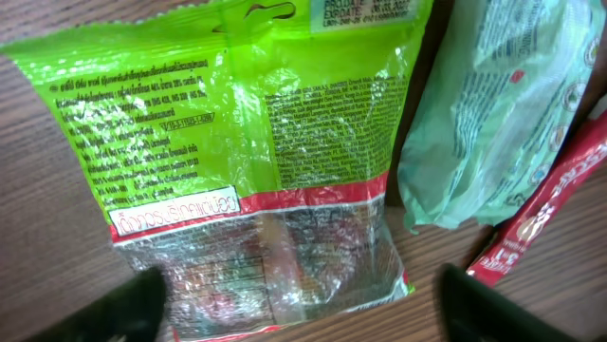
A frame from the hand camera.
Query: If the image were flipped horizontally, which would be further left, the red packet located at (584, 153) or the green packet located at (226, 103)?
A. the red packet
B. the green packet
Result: A
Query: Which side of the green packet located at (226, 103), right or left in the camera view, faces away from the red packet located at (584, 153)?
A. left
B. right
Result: A
